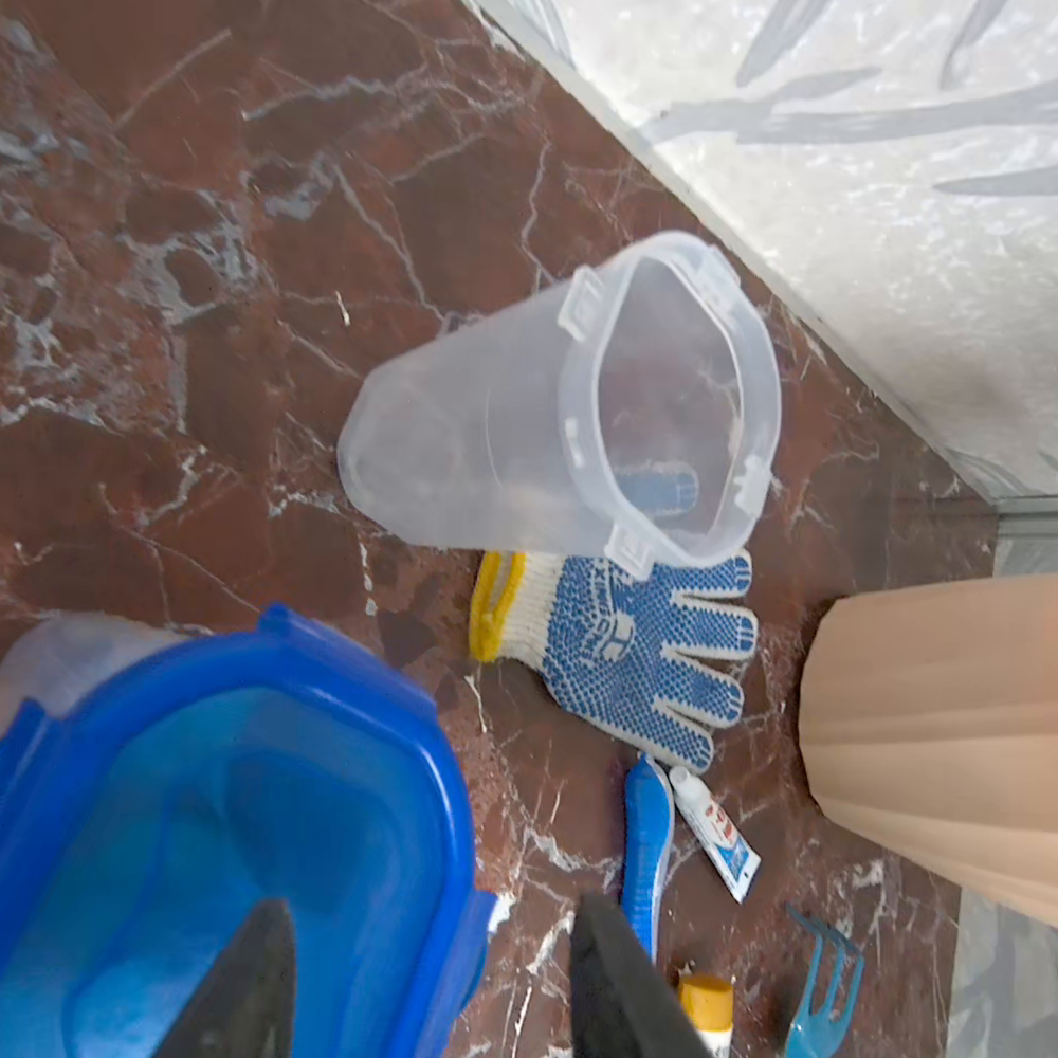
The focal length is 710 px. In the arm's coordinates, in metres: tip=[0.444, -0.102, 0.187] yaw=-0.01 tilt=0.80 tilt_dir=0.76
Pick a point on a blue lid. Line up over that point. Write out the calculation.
Blue lid: pixel (239, 710)
Going straight down, the gripper lands at: (118, 718)
Error right in the picture: about -0.015 m (measured in the arm's xy plane; from this camera angle, the point appears right of the landing spot)
Error up in the picture: about 0.025 m
Picture right, in the arm's axes = (cos(yaw), sin(yaw)) = (cos(-0.01), sin(-0.01)) = (1.000, -0.010)
Picture up, in the arm's axes = (-sin(yaw), cos(yaw)) = (0.010, 1.000)
Move = error right * picture right + error up * picture up = -0.015 * (1.000, -0.010) + 0.025 * (0.010, 1.000) = (-0.015, 0.025) m
Target = tip + move = (0.444, -0.102) + (-0.015, 0.025) = (0.429, -0.077) m
Length of the move = sqrt((-0.015)^2 + 0.025^2) = 0.029 m
Lined up before moving (within 0.02 m)? 0.029 >= 0.02, so no
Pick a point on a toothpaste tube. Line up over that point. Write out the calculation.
Toothpaste tube: pixel (733, 856)
Going straight down, the gripper lands at: (118, 718)
Error right in the picture: about 0.338 m
Error up in the picture: about -0.114 m
Picture right, in the arm's axes = (cos(yaw), sin(yaw)) = (cos(-0.01), sin(-0.01)) = (1.000, -0.010)
Picture up, in the arm's axes = (-sin(yaw), cos(yaw)) = (0.010, 1.000)
Move = error right * picture right + error up * picture up = 0.338 * (1.000, -0.010) + (-0.114) * (0.010, 1.000) = (0.337, -0.117) m
Target = tip + move = (0.444, -0.102) + (0.337, -0.117) = (0.781, -0.219) m
Length of the move = sqrt(0.337^2 + (-0.117)^2) = 0.357 m
Lined up before moving (within 0.02 m)? 0.357 >= 0.02, so no
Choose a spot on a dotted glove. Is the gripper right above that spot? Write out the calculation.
Dotted glove: pixel (614, 635)
Going straight down, the gripper lands at: (118, 718)
Error right in the picture: about 0.231 m
Error up in the picture: about 0.013 m
Picture right, in the arm's axes = (cos(yaw), sin(yaw)) = (cos(-0.01), sin(-0.01)) = (1.000, -0.010)
Picture up, in the arm's axes = (-sin(yaw), cos(yaw)) = (0.010, 1.000)
Move = error right * picture right + error up * picture up = 0.231 * (1.000, -0.010) + 0.013 * (0.010, 1.000) = (0.231, 0.011) m
Target = tip + move = (0.444, -0.102) + (0.231, 0.011) = (0.675, -0.091) m
Length of the move = sqrt(0.231^2 + 0.011^2) = 0.231 m
Lined up (within 0.02 m)? 0.231 >= 0.02, so no
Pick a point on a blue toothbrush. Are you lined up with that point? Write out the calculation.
Blue toothbrush: pixel (649, 803)
Going straight down, the gripper lands at: (118, 718)
Error right in the picture: about 0.255 m
Error up in the picture: about -0.068 m
Picture right, in the arm's axes = (cos(yaw), sin(yaw)) = (cos(-0.01), sin(-0.01)) = (1.000, -0.010)
Picture up, in the arm's axes = (-sin(yaw), cos(yaw)) = (0.010, 1.000)
Move = error right * picture right + error up * picture up = 0.255 * (1.000, -0.010) + (-0.068) * (0.010, 1.000) = (0.254, -0.071) m
Target = tip + move = (0.444, -0.102) + (0.254, -0.071) = (0.698, -0.173) m
Length of the move = sqrt(0.254^2 + (-0.071)^2) = 0.264 m
Lined up (within 0.02 m)? 0.264 >= 0.02, so no
